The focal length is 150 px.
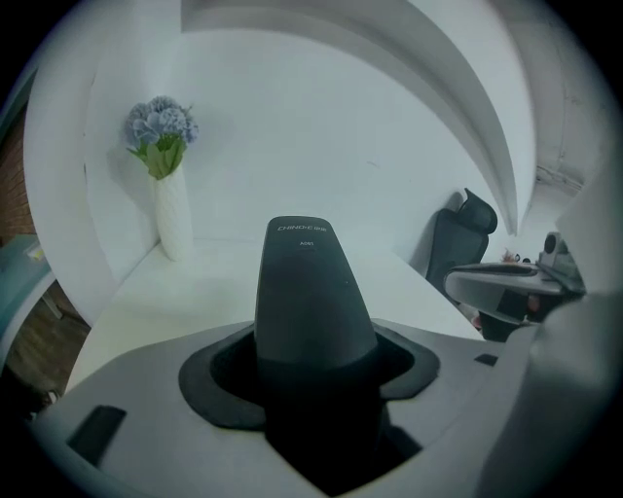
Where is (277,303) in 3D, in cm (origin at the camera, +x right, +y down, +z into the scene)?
(-2.0, 3.2, 8.0)

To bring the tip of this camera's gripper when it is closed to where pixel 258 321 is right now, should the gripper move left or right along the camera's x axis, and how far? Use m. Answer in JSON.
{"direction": "left", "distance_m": 0.038}

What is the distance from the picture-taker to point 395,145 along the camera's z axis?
356mm

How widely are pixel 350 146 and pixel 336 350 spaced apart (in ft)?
1.40

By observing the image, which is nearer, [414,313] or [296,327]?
[296,327]

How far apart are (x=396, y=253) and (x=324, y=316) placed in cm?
62.6

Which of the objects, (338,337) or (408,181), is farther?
(408,181)

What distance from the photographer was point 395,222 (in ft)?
1.65

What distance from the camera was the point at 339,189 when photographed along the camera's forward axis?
38.7cm

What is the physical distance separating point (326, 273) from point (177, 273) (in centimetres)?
31.4

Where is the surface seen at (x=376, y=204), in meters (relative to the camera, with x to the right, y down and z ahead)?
(0.207, -0.141, 0.444)

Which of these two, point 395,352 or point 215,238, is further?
point 215,238

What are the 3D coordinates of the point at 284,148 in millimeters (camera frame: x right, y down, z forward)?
(-64, -232, 299)

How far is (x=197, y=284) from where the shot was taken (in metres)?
0.23

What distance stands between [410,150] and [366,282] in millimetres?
444

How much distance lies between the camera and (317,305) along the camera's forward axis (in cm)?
8.1

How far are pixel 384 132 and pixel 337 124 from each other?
147mm

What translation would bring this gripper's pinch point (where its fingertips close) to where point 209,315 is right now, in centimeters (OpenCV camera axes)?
(-17.0, 5.4, 8.3)

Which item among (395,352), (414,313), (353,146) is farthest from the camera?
(353,146)

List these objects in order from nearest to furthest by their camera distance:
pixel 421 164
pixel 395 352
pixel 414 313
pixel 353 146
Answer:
pixel 395 352, pixel 414 313, pixel 353 146, pixel 421 164

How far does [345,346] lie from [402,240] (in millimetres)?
615

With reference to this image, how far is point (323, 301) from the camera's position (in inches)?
3.28

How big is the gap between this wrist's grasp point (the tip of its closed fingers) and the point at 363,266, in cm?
33.3

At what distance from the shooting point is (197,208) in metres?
0.30

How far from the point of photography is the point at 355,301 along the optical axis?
8.9 cm

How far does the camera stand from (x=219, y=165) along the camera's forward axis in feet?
0.91

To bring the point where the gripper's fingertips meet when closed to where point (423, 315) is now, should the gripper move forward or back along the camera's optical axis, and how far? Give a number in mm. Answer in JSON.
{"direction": "forward", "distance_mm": 171}
